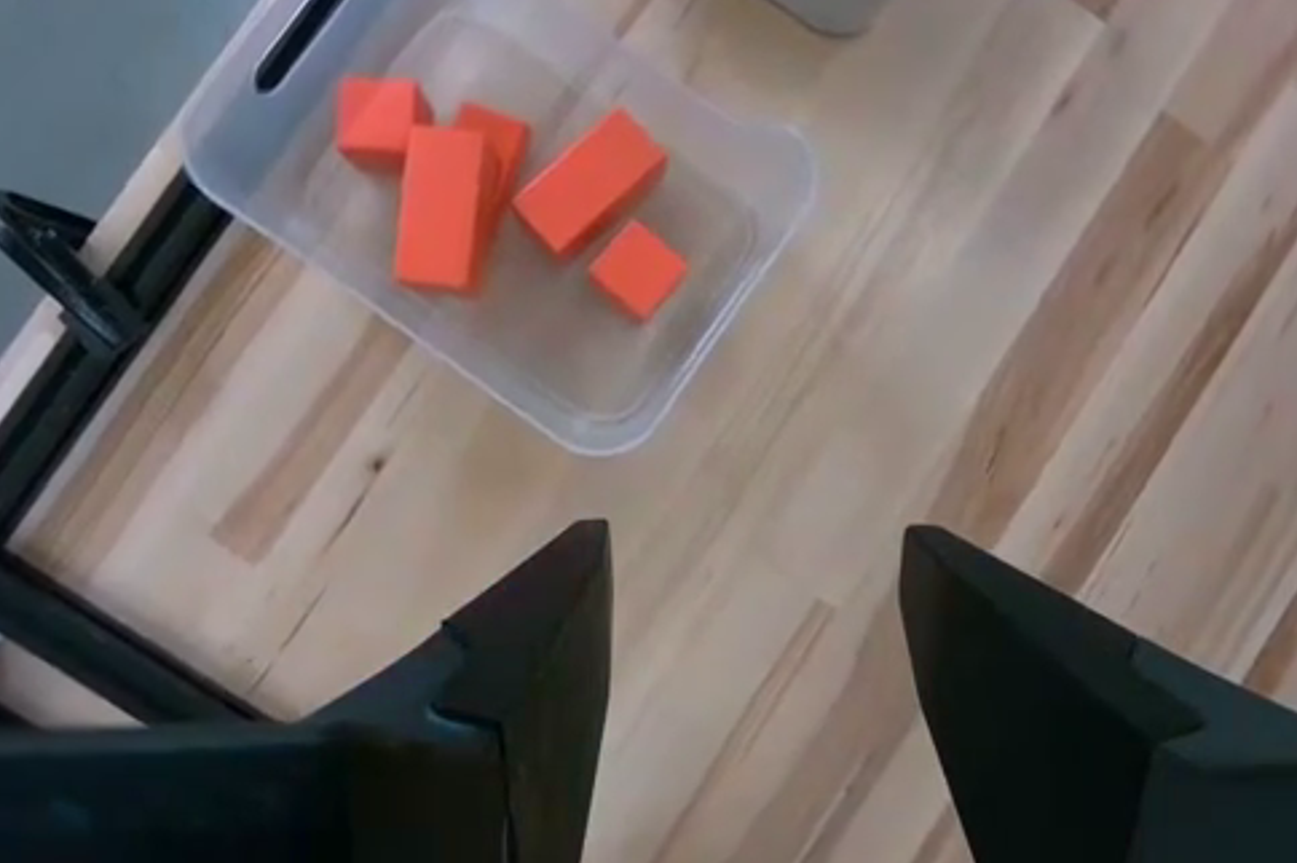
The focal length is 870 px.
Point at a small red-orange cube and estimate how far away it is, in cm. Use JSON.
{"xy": [633, 272], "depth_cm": 35.5}
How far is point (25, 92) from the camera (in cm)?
121.1
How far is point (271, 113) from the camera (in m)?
0.357
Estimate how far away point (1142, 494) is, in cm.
39.7
